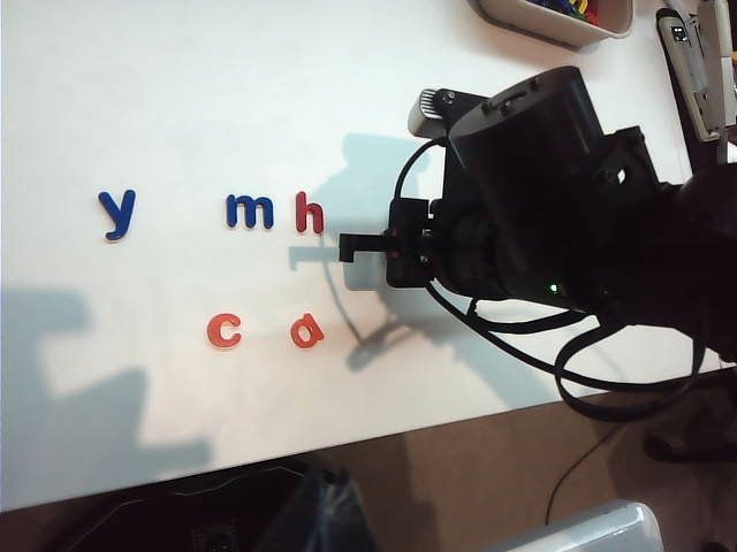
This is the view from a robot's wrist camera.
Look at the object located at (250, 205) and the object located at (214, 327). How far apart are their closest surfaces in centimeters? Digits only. 6
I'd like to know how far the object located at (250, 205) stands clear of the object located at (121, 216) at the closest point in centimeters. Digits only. 6
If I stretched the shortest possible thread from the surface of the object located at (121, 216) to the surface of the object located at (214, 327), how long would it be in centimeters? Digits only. 8
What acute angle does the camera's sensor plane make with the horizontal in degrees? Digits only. 26
